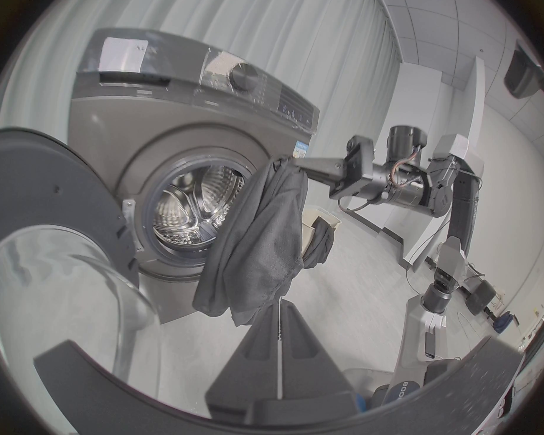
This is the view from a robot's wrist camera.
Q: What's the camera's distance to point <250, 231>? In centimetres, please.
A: 19.5 centimetres
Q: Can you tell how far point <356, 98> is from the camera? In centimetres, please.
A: 112.3 centimetres
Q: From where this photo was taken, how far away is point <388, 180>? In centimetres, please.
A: 17.6 centimetres
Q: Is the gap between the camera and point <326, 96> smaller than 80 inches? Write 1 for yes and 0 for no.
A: 1
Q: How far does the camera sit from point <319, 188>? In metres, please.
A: 1.595 metres
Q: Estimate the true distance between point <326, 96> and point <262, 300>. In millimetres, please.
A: 1315 millimetres
